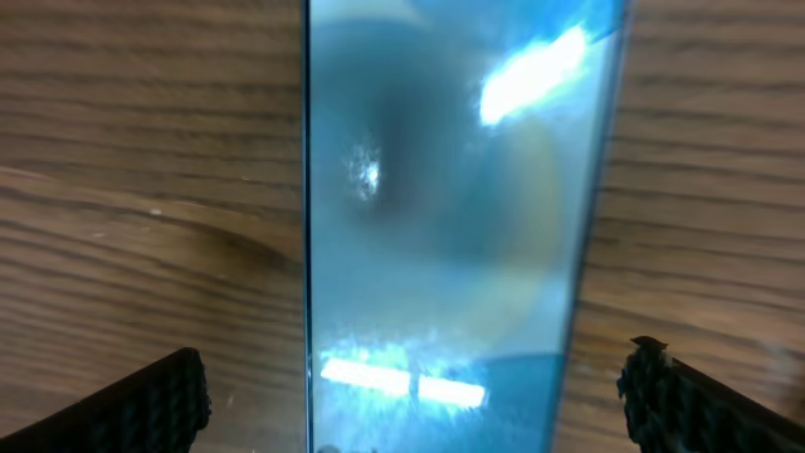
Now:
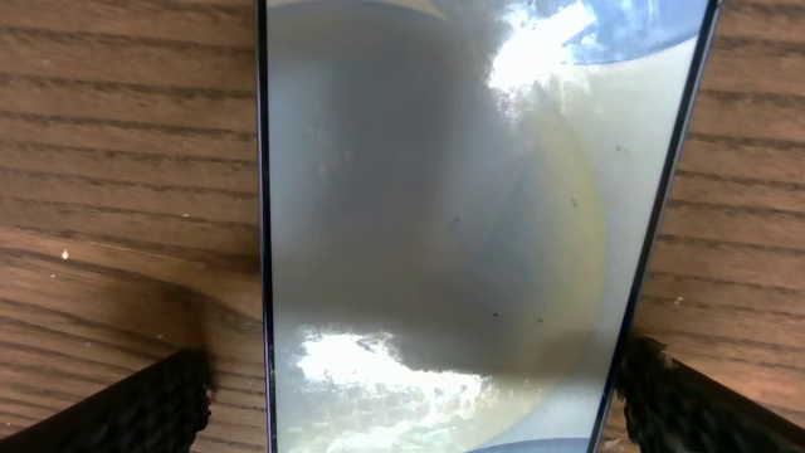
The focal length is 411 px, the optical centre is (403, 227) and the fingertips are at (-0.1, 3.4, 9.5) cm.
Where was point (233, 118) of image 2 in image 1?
[283, 106]
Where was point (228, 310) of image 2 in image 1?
[274, 254]
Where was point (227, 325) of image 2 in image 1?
[273, 266]
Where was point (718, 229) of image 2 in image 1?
[651, 182]
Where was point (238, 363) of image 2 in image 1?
[281, 299]
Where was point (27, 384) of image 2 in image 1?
[121, 317]
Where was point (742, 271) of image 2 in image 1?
[674, 216]
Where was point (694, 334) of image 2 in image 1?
[643, 270]
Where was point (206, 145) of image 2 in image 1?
[263, 126]
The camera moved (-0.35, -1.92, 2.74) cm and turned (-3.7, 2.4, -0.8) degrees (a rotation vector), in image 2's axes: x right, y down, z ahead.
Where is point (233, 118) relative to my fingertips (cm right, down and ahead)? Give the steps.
Match in image 1: (283, 106)
Lens distortion: small
Corrected for the turn = (283, 106) rotated by (3.7, -2.4, 0.8) degrees = (263, 73)
Parallax in y = 73 - 118 = -45 px
Pixels from centre = 73 - 227 = -154 px
Depth = (focal length * move down - pixels from centre * move ahead) / parallax = (411 * (-1.92) - (-154) * 2.74) / (-45) = (-789.12 - (-421.96)) / (-45) = -367.16 / (-45) = 8.2 cm
Right of the camera = (x - centre x) * depth / focal length = (233 - 403) * 8.2 / 411 = -3.4 cm
Down from the camera = (y - centre y) * depth / focal length = (118 - 227) * 8.2 / 411 = -2.2 cm
Offset = (right, down, depth) - fingertips = (-3.4, -2.2, 8.2) - (-0.1, 3.4, 9.5) = (-3.3, -5.6, -1.3) cm
Between the fingers? no
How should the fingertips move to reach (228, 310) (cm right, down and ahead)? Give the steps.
Match in image 1: (274, 254)
Lens distortion: small
Corrected for the turn = (274, 254) rotated by (3.7, -2.4, 0.8) degrees = (255, 226)
Parallax in y = 226 - 310 = -84 px
Pixels from centre = 226 - 227 = -1 px
Depth = (focal length * move down - pixels from centre * move ahead) / parallax = (411 * (-1.92) - (-1) * 2.74) / (-84) = (-789.12 - (-2.74)) / (-84) = -786.38 / (-84) = 9.4 cm
Right of the camera = (x - centre x) * depth / focal length = (228 - 403) * 9.4 / 411 = -4.0 cm
Down from the camera = (y - centre y) * depth / focal length = (310 - 227) * 9.4 / 411 = 1.9 cm
Offset = (right, down, depth) - fingertips = (-4.0, 1.9, 9.4) - (-0.1, 3.4, 9.5) = (-3.9, -1.5, -0.1) cm
Between the fingers? maybe
